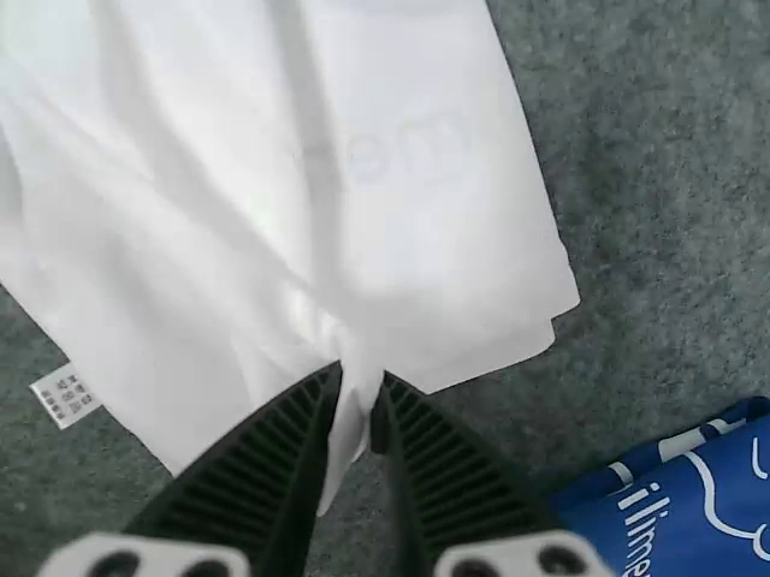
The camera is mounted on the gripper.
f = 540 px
**What's the actual width across the care label in cm? Digits only.**
1.3

**Which sits in front relative to the camera, the blue shirt at (686, 506) or the white shirt at (302, 182)?**
white shirt

